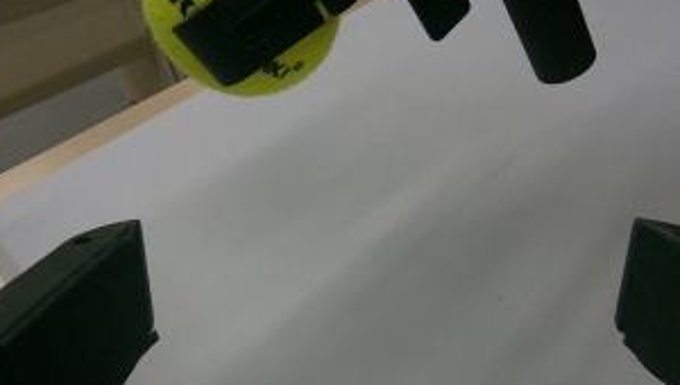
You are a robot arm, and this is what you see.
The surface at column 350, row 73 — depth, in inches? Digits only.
18.5

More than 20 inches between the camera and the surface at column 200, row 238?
No

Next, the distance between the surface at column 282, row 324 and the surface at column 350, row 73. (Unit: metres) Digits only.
0.290

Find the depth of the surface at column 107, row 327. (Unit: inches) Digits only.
3.1

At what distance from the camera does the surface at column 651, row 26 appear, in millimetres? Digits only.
461

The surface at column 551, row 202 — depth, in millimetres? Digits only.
288

